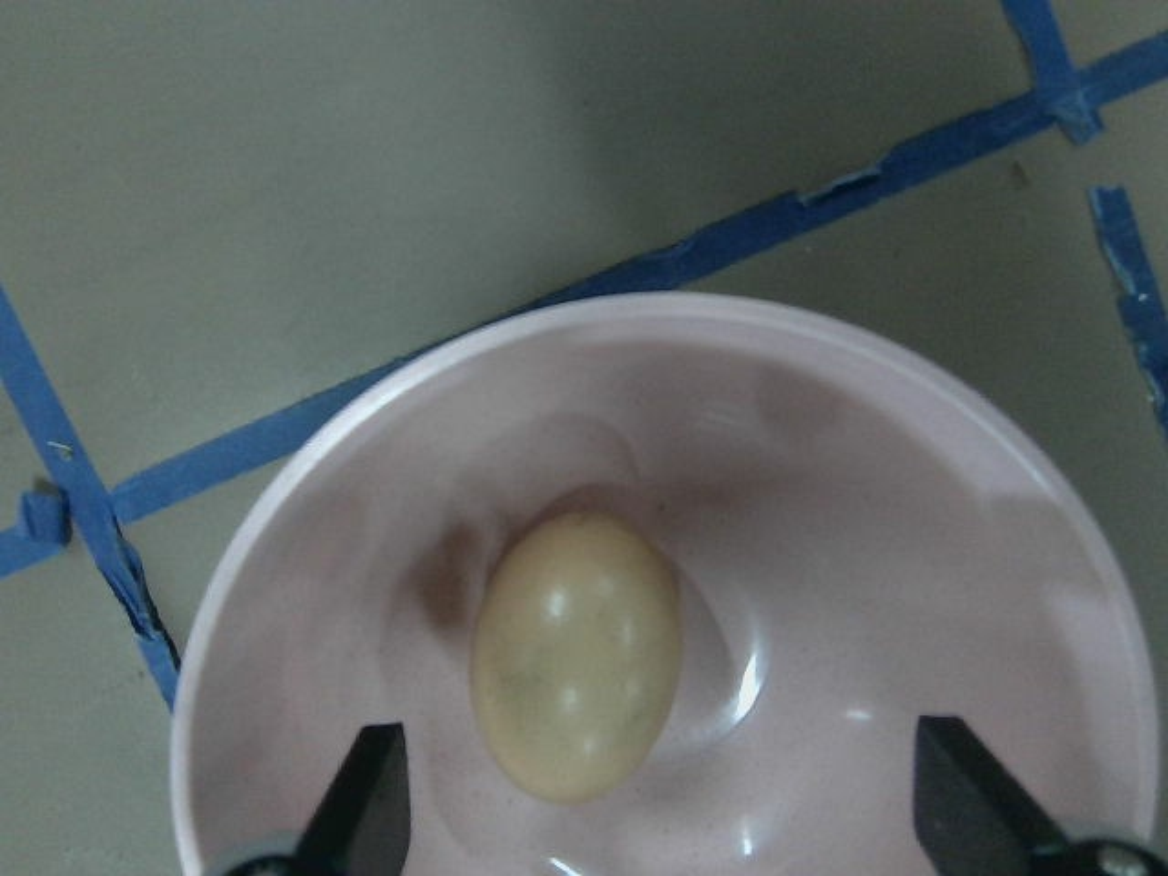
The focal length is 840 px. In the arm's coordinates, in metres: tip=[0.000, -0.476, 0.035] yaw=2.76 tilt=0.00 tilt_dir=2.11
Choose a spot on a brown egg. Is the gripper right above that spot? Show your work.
Brown egg: pixel (577, 656)
Spot straight below the gripper: (652, 731)
Gap right in the image: about -0.014 m
Gap up in the image: about 0.016 m
Image right, in the arm's axes = (cos(yaw), sin(yaw)) = (cos(2.76), sin(2.76)) = (-0.928, 0.372)
Image up, in the arm's axes = (-sin(yaw), cos(yaw)) = (-0.372, -0.928)
Move = gap right * image right + gap up * image up = -0.014 * (-0.928, 0.372) + 0.016 * (-0.372, -0.928) = (0.007, -0.020) m
Goal = tip + move = (0.000, -0.476) + (0.007, -0.020) = (0.007, -0.496) m
Distance to move = sqrt(0.007^2 + (-0.020)^2) = 0.021 m
Lined up (within 0.02 m)? 0.021 >= 0.02, so no
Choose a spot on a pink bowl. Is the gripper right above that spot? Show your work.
Pink bowl: pixel (876, 475)
Spot straight below the gripper: (652, 731)
Gap right in the image: about 0.047 m
Gap up in the image: about 0.048 m
Image right, in the arm's axes = (cos(yaw), sin(yaw)) = (cos(2.76), sin(2.76)) = (-0.928, 0.372)
Image up, in the arm's axes = (-sin(yaw), cos(yaw)) = (-0.372, -0.928)
Move = gap right * image right + gap up * image up = 0.047 * (-0.928, 0.372) + 0.048 * (-0.372, -0.928) = (-0.061, -0.027) m
Goal = tip + move = (0.000, -0.476) + (-0.061, -0.027) = (-0.061, -0.503) m
Distance to move = sqrt((-0.061)^2 + (-0.027)^2) = 0.067 m
Lined up (within 0.02 m)? 0.067 >= 0.02, so no
